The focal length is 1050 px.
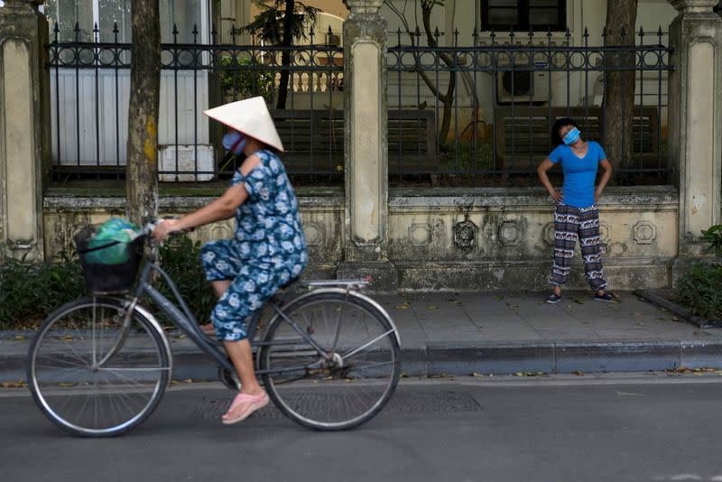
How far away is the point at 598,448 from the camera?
5.60 metres

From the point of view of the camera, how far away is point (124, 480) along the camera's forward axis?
502cm

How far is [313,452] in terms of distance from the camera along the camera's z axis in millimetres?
5512

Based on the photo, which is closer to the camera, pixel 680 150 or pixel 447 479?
pixel 447 479

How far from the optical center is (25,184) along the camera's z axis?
1005 cm

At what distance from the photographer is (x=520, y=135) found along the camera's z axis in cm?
1223

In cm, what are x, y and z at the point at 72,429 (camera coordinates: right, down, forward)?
(-159, 104, 578)

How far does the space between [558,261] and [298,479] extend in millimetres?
5508

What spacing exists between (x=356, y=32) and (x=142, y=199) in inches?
113

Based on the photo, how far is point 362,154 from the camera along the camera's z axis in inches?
410

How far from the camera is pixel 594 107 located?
43.5 feet

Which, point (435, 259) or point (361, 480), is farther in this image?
point (435, 259)

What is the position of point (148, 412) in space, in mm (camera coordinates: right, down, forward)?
(-1186, 954, 5840)

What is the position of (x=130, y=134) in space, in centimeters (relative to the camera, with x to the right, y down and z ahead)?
(-198, -91, 900)

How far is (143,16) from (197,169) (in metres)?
2.52

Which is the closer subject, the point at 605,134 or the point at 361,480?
the point at 361,480

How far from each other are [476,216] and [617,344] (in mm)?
2883

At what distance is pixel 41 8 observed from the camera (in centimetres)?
1212

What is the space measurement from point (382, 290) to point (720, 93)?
3970 mm

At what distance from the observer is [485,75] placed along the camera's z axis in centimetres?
1825

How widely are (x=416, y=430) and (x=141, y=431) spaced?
1.58m

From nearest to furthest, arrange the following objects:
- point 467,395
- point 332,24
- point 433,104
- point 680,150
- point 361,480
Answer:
point 361,480, point 467,395, point 680,150, point 433,104, point 332,24

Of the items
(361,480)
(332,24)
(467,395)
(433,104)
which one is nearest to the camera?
(361,480)
